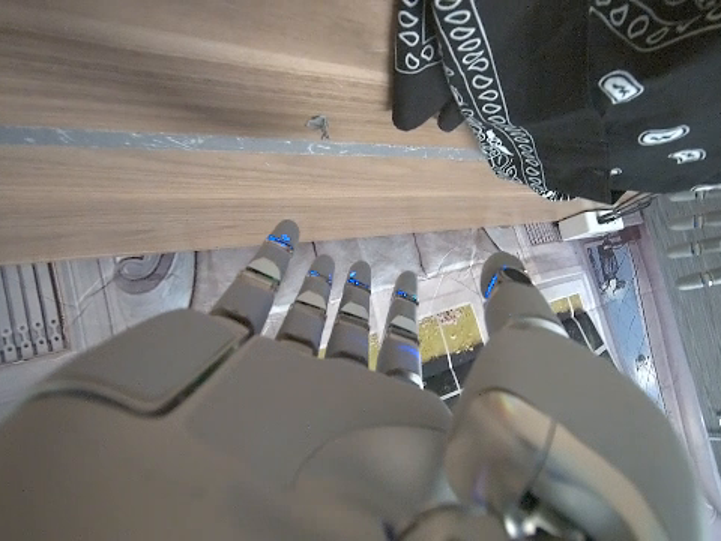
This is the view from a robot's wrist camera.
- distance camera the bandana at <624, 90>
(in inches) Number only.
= 5.7
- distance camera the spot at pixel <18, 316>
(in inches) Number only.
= 16.2
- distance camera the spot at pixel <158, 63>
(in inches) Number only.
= 6.9
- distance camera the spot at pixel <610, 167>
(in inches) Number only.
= 8.2
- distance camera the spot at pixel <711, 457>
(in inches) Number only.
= 30.8
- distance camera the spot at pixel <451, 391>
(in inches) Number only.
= 21.4
